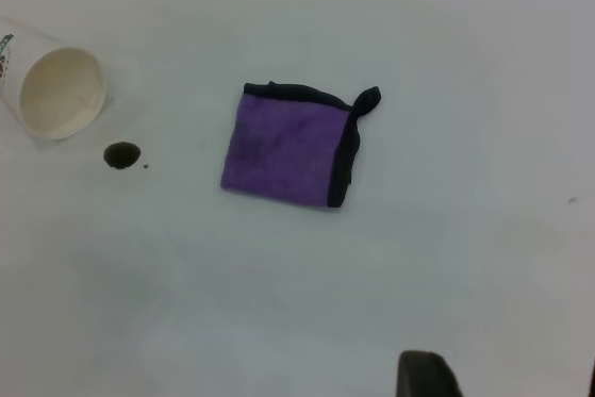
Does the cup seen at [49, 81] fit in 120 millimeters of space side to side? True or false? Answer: true
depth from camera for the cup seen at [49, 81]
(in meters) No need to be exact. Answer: 0.61 meters
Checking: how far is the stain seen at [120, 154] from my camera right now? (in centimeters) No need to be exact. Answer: 60 centimeters
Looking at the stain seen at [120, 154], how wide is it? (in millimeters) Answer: 34 millimeters
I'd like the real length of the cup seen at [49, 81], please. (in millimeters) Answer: 121 millimeters
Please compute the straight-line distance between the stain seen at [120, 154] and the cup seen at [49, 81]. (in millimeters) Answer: 96 millimeters
